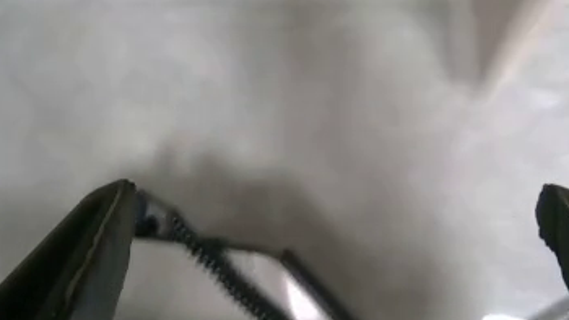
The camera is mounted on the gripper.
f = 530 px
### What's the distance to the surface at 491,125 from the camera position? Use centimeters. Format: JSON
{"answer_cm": 71.2}

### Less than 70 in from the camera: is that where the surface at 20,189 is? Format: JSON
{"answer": true}

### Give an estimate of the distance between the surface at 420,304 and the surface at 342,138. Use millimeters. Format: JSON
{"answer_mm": 257}

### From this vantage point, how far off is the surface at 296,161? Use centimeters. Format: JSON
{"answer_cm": 77.9}

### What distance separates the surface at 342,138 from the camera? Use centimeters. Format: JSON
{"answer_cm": 76.4}

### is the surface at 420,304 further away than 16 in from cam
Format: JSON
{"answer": true}

